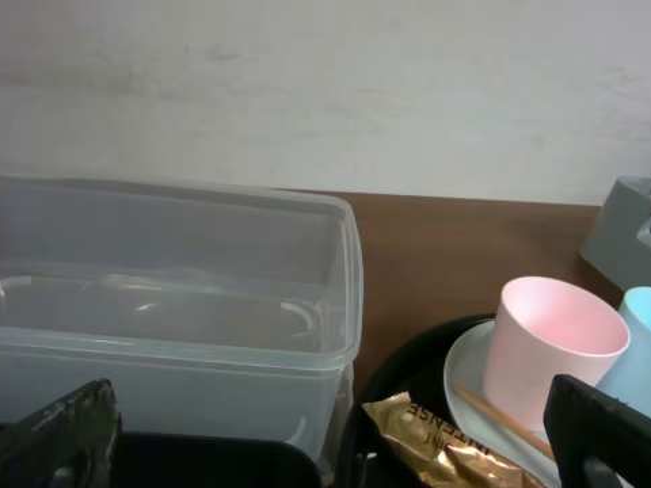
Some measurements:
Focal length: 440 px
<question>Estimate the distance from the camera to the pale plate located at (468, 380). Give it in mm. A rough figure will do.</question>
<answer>334 mm</answer>
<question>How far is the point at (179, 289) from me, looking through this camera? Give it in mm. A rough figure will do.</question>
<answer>397 mm</answer>
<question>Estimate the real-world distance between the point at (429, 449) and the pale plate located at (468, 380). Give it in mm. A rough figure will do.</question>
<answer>93 mm</answer>
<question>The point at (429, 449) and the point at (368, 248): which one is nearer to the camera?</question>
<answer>the point at (429, 449)</answer>
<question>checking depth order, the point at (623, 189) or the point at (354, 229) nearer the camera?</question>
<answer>the point at (354, 229)</answer>
